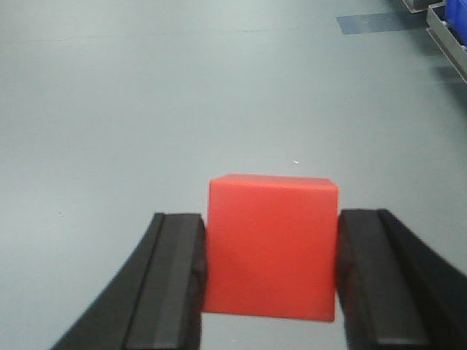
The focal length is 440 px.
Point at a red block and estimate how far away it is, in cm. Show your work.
Pixel: (271, 225)
Edges: (268, 315), (275, 177)
Span in pixels = √((275 − 268)² + (315 − 177)²) = 138 px
Physical span ≈ 3.6 cm
Depth = focal length × physical span / span in pixels = 440 × 3.6 / 138 = 11.5 cm
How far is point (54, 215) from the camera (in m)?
1.222
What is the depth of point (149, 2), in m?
2.042
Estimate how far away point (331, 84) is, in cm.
152.8
